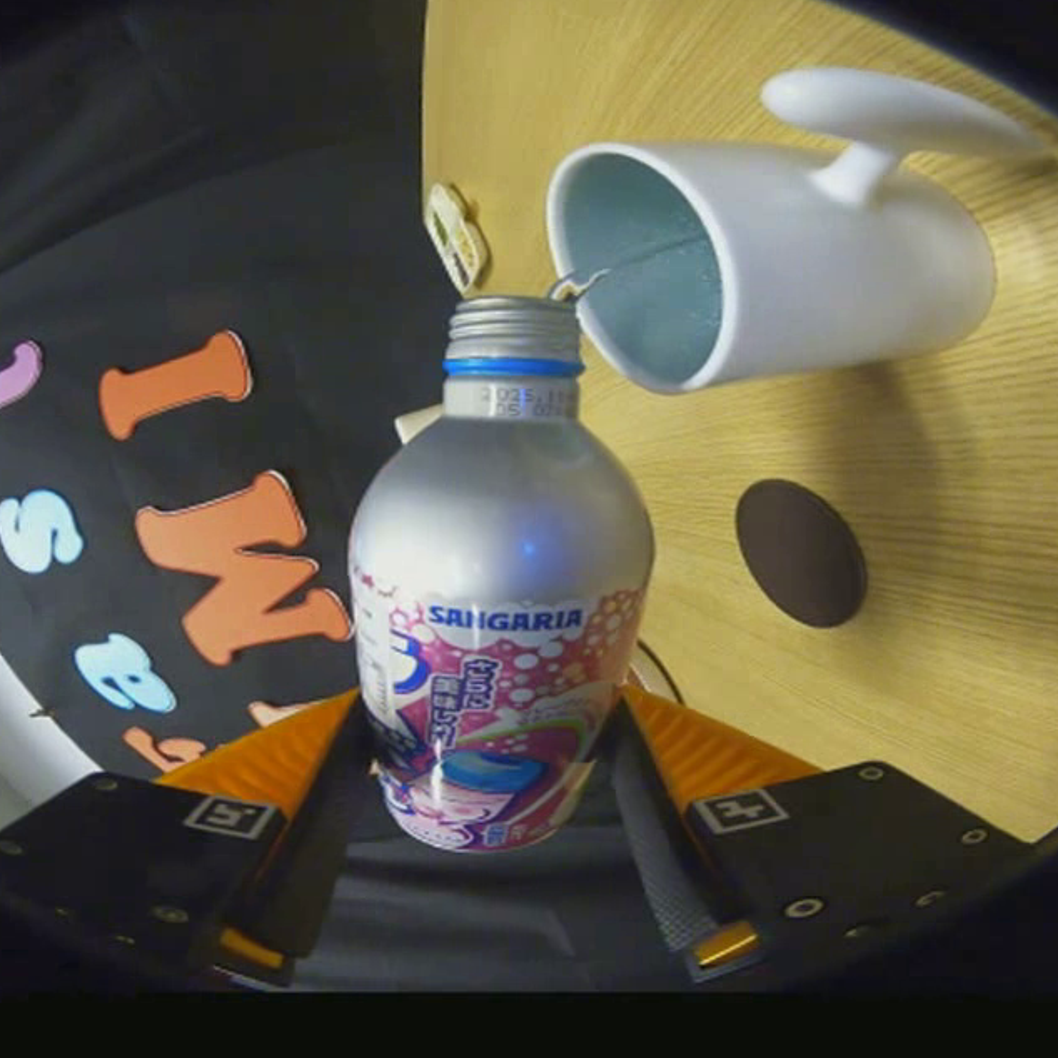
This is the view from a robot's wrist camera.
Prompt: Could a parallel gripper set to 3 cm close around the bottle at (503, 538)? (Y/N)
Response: N

